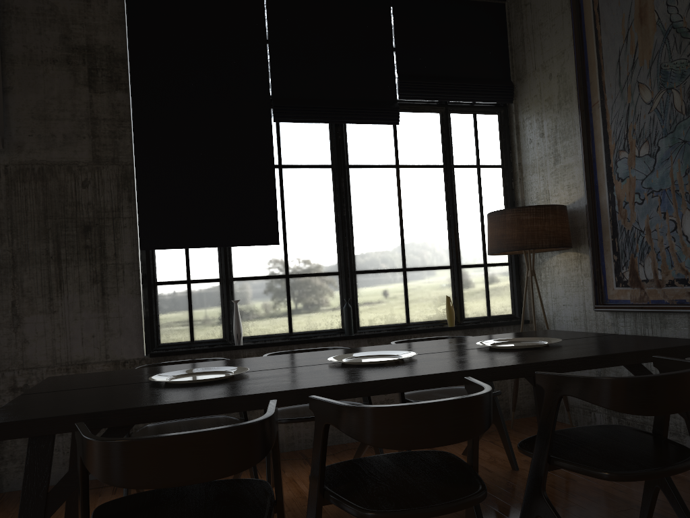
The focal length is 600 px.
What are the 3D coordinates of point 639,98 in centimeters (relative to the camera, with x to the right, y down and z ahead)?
(228, -140, 464)

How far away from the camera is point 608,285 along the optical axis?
16.6ft

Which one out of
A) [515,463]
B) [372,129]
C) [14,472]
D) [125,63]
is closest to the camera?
[515,463]

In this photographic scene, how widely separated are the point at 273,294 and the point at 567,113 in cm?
320

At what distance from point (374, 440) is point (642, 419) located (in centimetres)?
359

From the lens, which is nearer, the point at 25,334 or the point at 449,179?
the point at 25,334

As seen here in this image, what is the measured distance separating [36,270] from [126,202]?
0.91 metres

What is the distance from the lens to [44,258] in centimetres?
491

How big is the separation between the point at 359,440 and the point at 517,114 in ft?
16.4

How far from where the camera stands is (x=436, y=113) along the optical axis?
6125 mm

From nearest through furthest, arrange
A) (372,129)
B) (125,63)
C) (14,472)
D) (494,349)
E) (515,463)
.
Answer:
(494,349) < (515,463) < (14,472) < (125,63) < (372,129)

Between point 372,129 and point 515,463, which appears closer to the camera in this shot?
point 515,463

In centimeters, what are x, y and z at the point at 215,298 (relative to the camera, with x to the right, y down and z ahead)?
(-117, 18, 540)

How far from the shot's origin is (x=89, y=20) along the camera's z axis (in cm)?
509

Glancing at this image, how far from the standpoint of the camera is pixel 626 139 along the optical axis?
188 inches

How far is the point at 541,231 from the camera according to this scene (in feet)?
17.0

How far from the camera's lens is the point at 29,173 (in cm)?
490

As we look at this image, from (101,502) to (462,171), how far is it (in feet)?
14.6

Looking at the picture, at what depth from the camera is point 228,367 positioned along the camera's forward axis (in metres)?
3.43

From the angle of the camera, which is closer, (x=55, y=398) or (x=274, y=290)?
(x=55, y=398)

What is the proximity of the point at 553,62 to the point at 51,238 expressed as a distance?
4.79 m

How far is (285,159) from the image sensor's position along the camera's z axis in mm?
5643

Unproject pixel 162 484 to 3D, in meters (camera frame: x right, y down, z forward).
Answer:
(-0.59, 0.67, 1.93)
